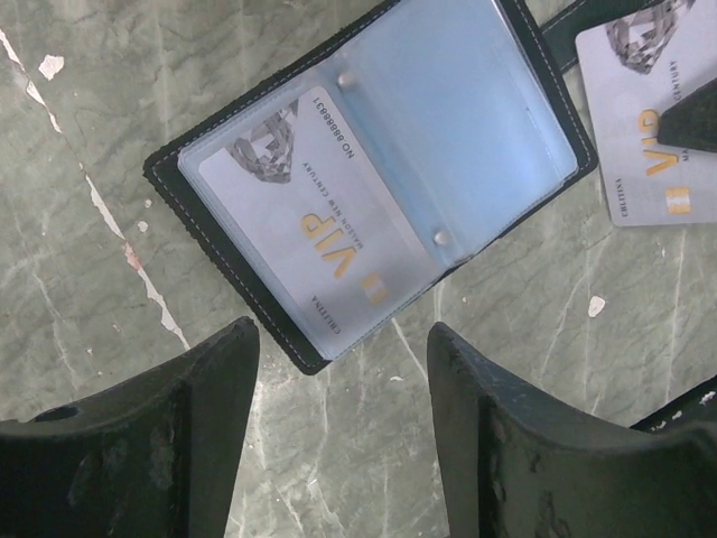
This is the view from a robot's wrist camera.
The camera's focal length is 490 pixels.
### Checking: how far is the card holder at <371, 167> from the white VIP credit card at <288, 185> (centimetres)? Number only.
3.2

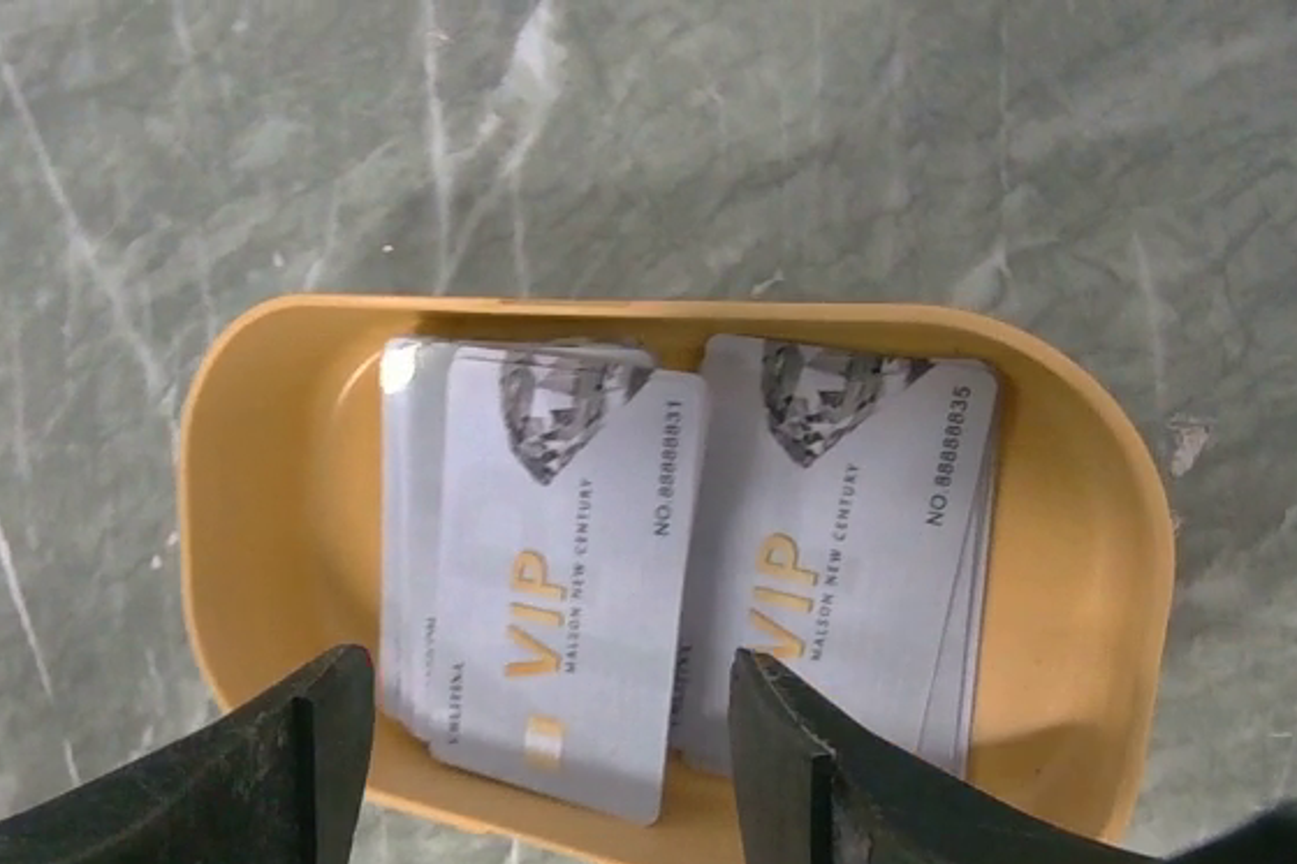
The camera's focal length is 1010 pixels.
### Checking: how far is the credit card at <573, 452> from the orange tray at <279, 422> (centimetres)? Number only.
8.1

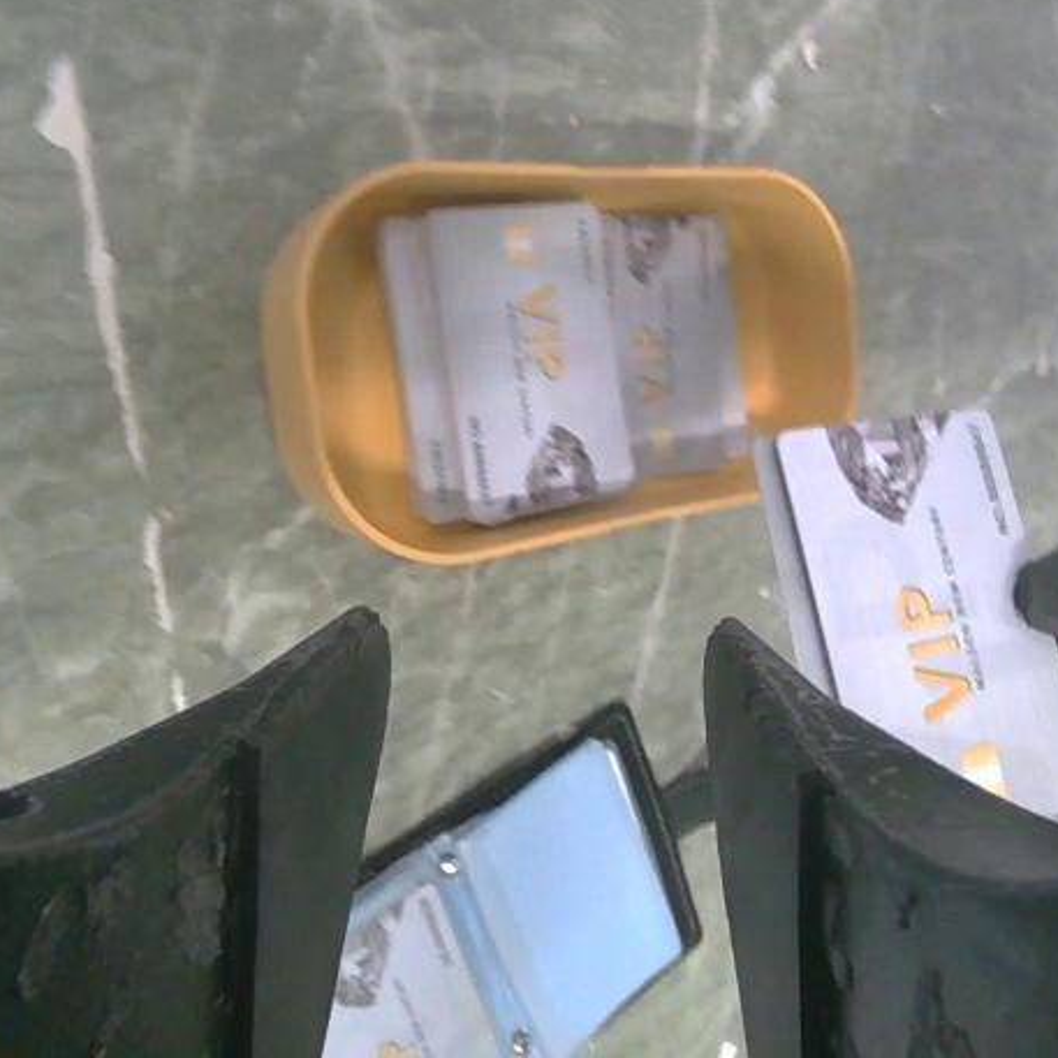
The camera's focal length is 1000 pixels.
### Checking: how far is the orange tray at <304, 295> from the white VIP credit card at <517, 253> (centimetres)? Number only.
7.3

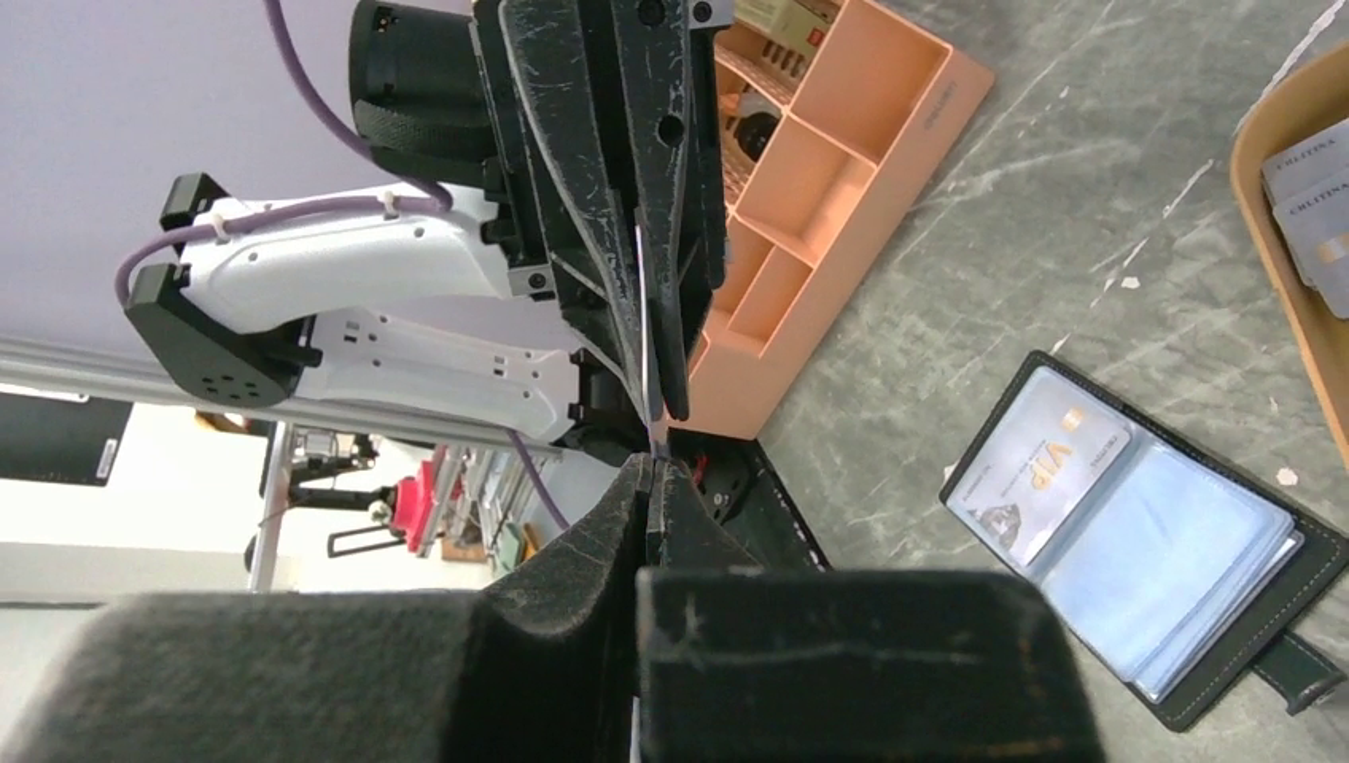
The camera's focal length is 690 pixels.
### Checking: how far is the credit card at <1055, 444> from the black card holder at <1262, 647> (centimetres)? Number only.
11.6

